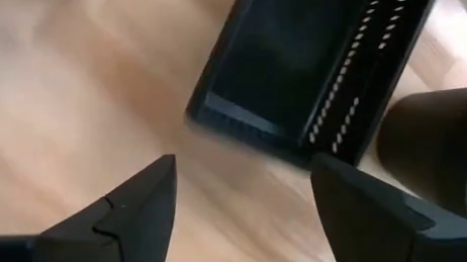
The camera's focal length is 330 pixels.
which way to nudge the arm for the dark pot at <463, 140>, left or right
right
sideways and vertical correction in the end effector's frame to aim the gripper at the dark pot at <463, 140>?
right 0.140 m and down 0.030 m
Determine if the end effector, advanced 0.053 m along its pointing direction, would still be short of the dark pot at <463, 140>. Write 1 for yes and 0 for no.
1
